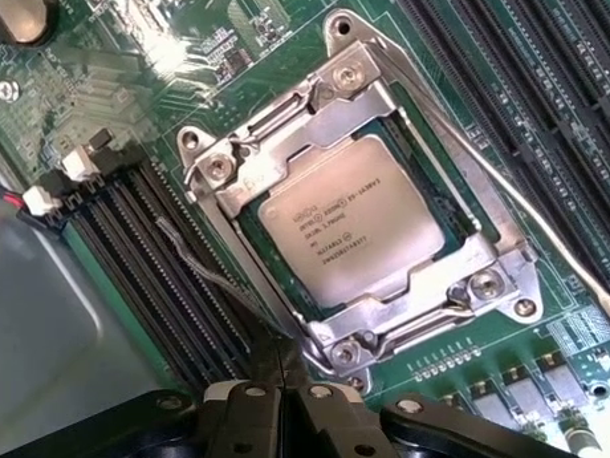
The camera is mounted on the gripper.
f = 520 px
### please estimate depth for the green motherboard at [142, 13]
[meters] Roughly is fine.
Around 0.16 m.

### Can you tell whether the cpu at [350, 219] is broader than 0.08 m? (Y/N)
N.

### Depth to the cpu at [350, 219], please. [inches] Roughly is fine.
Around 6 in.

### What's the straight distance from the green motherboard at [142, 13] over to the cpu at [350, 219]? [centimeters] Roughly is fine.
Around 9 cm.

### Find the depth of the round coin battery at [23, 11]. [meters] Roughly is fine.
Around 0.17 m.

